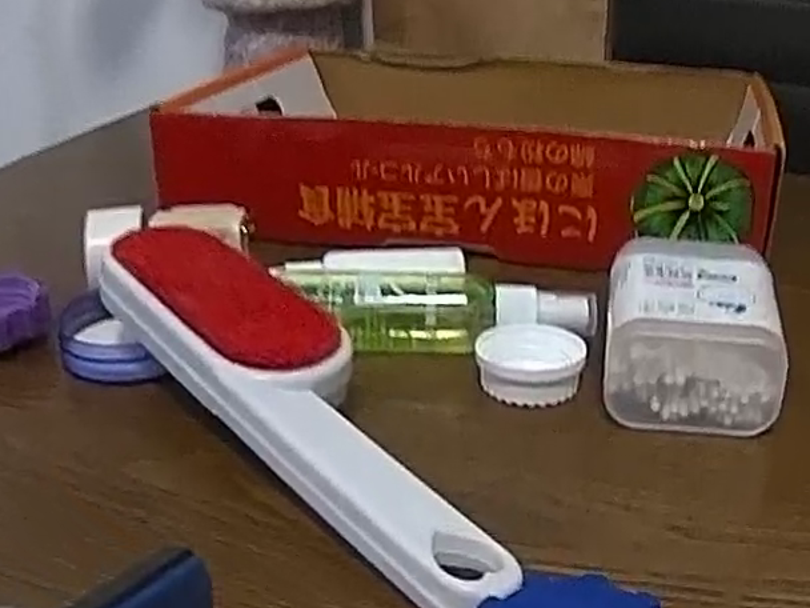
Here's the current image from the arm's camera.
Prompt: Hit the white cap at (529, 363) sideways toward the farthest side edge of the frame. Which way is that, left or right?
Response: Left.

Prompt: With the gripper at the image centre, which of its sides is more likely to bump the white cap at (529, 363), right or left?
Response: Right.

